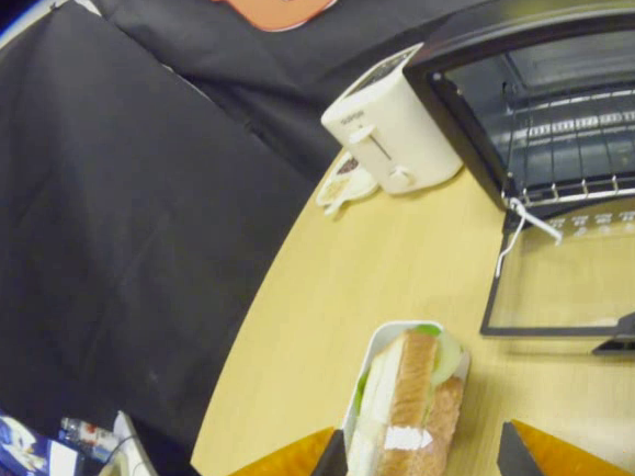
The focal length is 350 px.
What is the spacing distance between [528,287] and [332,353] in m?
0.201

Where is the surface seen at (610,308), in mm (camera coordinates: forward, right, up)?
(179, 200, -51)

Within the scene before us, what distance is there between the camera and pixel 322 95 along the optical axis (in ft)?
2.425

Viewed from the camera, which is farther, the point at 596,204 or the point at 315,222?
the point at 315,222

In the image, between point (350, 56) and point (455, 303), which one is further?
point (350, 56)

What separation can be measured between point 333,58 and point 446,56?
21.79 inches

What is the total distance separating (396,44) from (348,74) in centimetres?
13.0

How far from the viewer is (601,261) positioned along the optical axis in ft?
0.678

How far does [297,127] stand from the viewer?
2.760 ft

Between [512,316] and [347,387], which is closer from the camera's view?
[512,316]

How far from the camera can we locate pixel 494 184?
10.55 inches

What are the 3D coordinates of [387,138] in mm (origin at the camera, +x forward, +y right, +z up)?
(362, 68, 124)

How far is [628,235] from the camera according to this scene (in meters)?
0.201

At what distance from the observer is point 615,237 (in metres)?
0.209

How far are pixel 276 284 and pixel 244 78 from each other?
0.599 meters

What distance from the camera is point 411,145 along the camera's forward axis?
36.0 cm

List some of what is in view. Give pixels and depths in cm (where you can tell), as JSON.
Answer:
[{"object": "sandwich", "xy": [407, 429]}, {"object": "boxy black toaster oven", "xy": [633, 99]}, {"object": "white plastic toaster", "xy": [392, 126], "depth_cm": 34.7}]

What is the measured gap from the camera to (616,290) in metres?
0.183
